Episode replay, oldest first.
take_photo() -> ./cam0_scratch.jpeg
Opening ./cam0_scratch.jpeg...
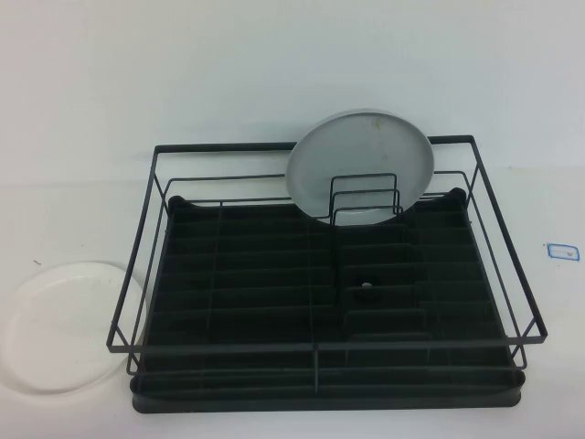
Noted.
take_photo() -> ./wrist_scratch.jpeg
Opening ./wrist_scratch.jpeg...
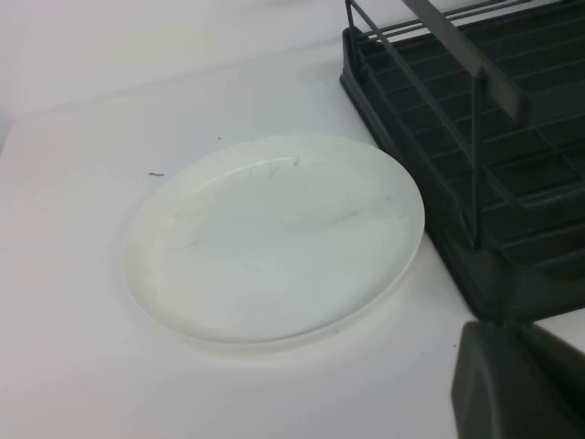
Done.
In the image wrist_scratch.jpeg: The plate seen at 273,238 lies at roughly 36 cm from the camera.
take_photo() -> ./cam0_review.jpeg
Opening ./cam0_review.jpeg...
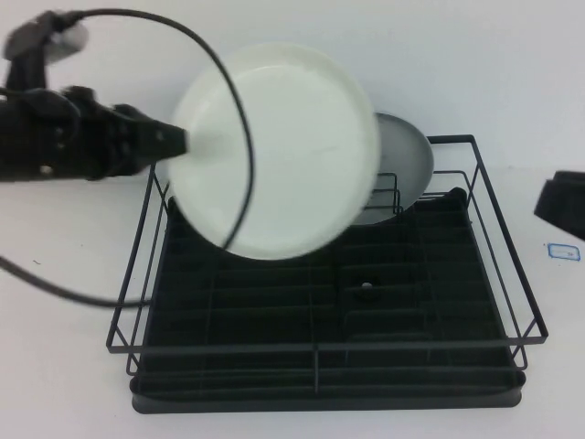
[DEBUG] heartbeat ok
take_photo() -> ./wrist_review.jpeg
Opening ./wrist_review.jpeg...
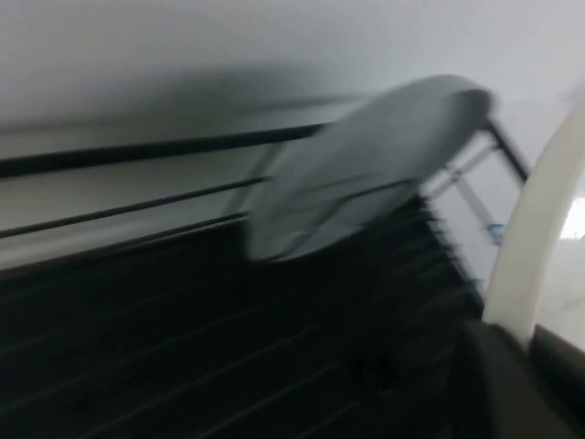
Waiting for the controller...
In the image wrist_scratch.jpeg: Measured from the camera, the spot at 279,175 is 41 cm away.
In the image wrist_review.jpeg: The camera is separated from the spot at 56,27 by 26 cm.
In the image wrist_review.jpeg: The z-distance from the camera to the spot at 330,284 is 46 cm.
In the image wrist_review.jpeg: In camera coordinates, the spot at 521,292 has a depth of 11 cm.
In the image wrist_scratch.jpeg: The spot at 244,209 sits 39 cm from the camera.
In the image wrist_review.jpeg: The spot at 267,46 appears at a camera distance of 34 cm.
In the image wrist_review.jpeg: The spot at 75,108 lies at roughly 30 cm from the camera.
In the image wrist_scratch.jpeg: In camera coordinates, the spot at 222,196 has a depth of 41 cm.
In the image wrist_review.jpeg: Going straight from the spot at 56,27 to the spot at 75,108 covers 5 cm.
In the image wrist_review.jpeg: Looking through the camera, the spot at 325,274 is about 46 cm away.
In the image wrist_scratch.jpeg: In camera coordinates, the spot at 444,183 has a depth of 32 cm.
